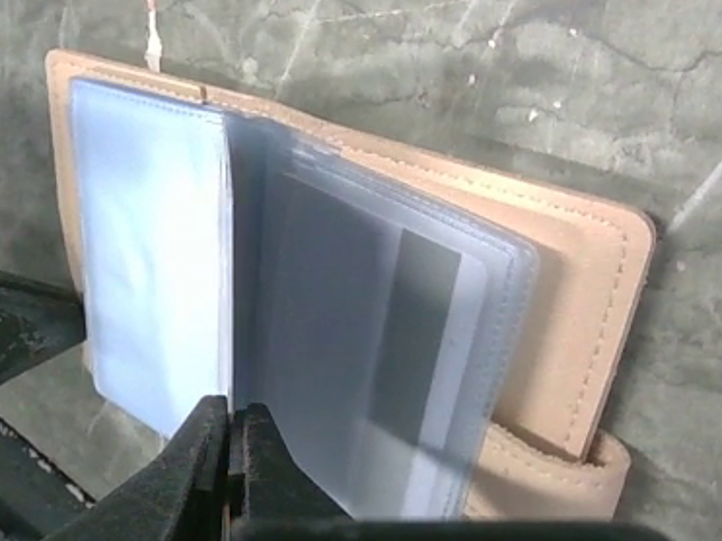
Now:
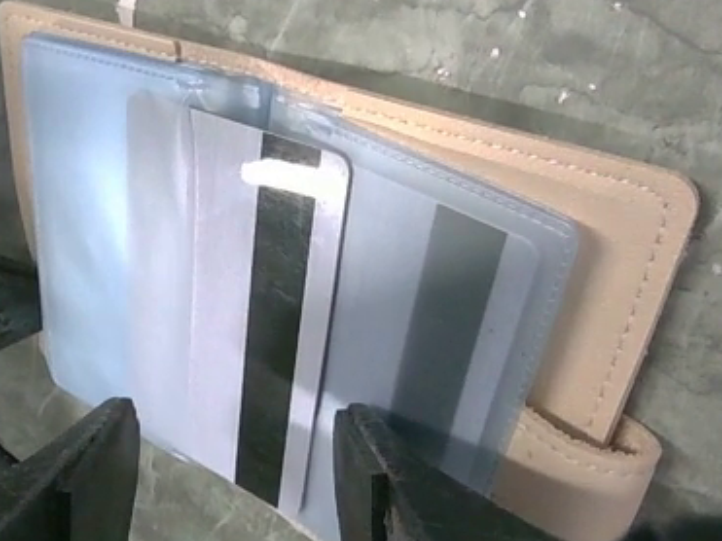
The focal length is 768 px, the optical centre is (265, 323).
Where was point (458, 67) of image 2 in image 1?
[440, 93]
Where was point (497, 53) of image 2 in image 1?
[473, 79]
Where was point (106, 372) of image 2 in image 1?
[144, 388]
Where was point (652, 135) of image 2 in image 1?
[613, 146]
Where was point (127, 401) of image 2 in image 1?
moved
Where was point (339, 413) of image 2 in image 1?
moved
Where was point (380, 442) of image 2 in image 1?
on the gripper
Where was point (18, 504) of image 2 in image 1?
on the gripper
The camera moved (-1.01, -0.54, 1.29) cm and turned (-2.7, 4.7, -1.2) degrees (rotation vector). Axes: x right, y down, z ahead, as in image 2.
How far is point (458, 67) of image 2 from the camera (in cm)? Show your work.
In image 1: (440, 93)
Lens distortion: small
Corrected for the turn = (440, 93) rotated by (2.7, -4.7, 1.2) degrees = (382, 60)
Parallax in x = 382 − 458 = -76 px
Pixels from centre = 382 − 265 = 117 px
Depth = (focal length × move right − pixels from centre × move ahead) ÷ parallax = (768 × (-1.01) − 117 × 1.29) ÷ (-76) = (-775.68 − 150.93) ÷ (-76) = -926.61 ÷ (-76) = 12.2 cm
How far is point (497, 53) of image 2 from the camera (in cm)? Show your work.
In image 1: (473, 79)
Lens distortion: small
Corrected for the turn = (473, 79) rotated by (2.7, -4.7, 1.2) degrees = (415, 47)
Parallax in x = 415 − 497 = -82 px
Pixels from centre = 415 − 265 = 150 px
Depth = (focal length × move right − pixels from centre × move ahead) ÷ parallax = (768 × (-1.01) − 150 × 1.29) ÷ (-82) = (-775.68 − 193.5) ÷ (-82) = -969.18 ÷ (-82) = 11.8 cm
